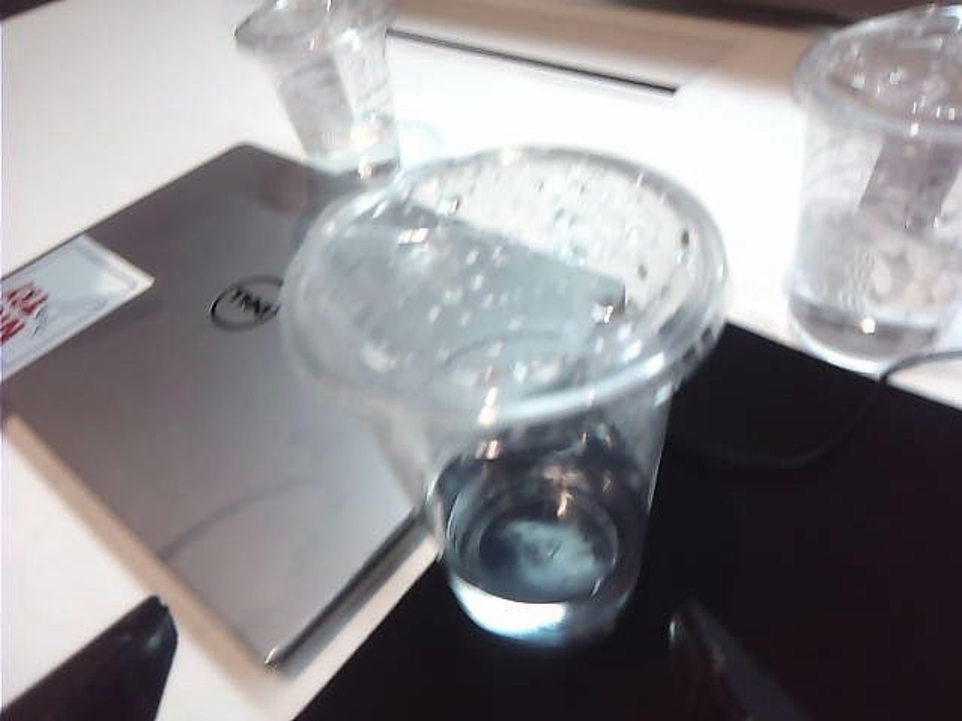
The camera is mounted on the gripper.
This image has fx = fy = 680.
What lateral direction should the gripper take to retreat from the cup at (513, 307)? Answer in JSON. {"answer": "left"}
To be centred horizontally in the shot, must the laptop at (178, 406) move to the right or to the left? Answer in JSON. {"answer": "right"}
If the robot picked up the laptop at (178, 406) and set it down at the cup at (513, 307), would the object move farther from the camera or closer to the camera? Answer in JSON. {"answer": "closer"}
